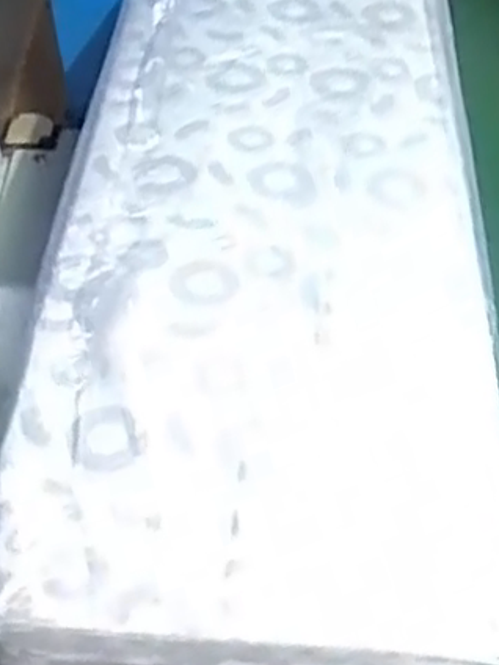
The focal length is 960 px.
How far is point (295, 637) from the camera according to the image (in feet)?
1.575

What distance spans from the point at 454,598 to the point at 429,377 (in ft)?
0.514

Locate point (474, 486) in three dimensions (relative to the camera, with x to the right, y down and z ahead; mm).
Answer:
(130, 89, 548)

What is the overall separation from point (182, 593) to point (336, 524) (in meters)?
0.099

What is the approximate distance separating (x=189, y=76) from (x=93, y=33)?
0.641 ft

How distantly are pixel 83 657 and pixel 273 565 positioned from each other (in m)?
0.113

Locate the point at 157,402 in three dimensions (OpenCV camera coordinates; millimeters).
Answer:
(-57, 44, 592)

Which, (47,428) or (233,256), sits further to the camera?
(233,256)

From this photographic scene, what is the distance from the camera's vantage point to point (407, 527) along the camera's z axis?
0.530 m

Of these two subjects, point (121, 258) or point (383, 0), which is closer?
point (121, 258)

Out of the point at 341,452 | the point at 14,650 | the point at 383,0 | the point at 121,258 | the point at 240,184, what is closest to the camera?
the point at 14,650

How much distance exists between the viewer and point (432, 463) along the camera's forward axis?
1.847ft

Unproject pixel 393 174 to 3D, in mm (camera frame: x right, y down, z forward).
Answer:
(110, -119, 763)

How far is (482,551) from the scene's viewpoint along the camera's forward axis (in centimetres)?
51.4

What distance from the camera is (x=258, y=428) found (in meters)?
0.587

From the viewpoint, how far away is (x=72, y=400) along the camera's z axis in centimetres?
59.0

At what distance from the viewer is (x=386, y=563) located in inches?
20.14

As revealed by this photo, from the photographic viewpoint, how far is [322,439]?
0.578 metres

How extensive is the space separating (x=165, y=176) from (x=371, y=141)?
0.548 feet

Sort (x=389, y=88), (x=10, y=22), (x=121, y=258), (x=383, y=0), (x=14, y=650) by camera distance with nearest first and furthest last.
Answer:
(x=14, y=650) < (x=121, y=258) < (x=389, y=88) < (x=383, y=0) < (x=10, y=22)

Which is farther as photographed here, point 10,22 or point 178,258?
point 10,22

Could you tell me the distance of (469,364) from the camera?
0.610 m

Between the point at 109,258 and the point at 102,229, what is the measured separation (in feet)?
0.126
